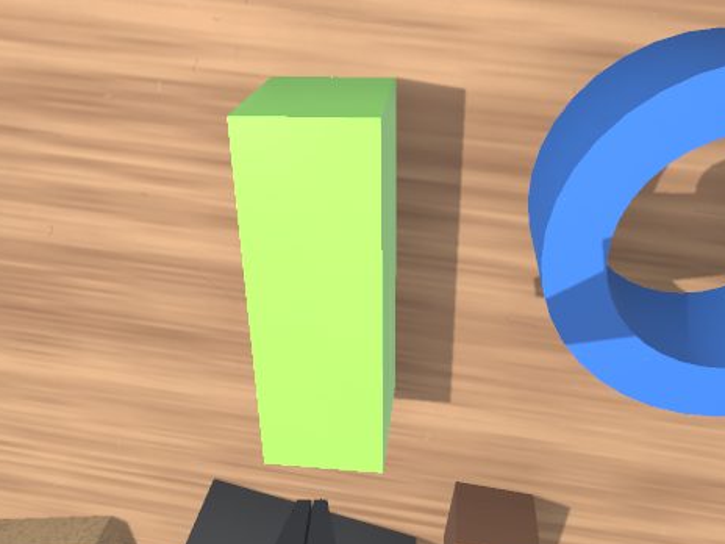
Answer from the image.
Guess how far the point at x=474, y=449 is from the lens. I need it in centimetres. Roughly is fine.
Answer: 31cm.
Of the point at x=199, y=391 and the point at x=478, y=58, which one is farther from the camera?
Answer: The point at x=199, y=391.
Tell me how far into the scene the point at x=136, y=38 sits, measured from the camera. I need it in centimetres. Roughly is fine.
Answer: 24cm.
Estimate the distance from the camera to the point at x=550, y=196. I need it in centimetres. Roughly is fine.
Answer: 21cm.
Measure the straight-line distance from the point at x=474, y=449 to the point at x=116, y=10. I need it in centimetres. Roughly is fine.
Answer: 23cm.
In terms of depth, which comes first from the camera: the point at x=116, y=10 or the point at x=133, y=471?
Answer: The point at x=116, y=10.
